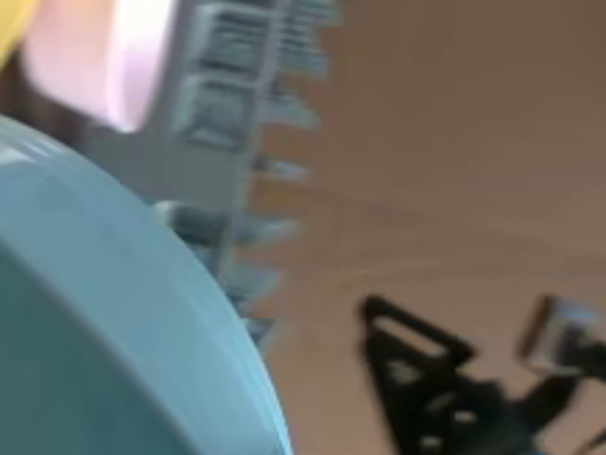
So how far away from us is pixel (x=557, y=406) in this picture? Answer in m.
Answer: 0.489 m
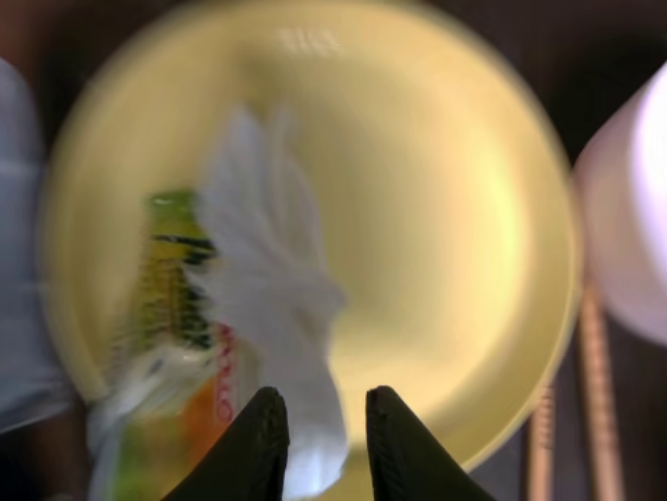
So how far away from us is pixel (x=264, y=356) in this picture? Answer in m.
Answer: 0.140 m
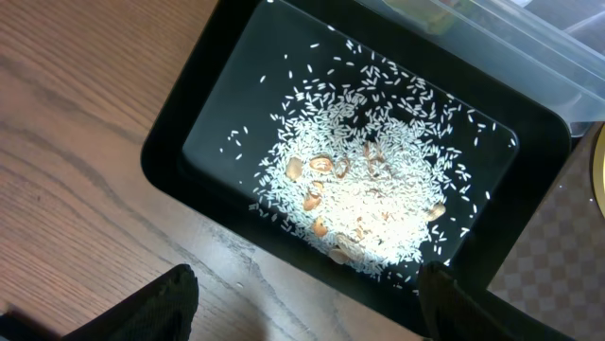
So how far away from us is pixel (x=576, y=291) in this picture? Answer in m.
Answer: 0.260 m
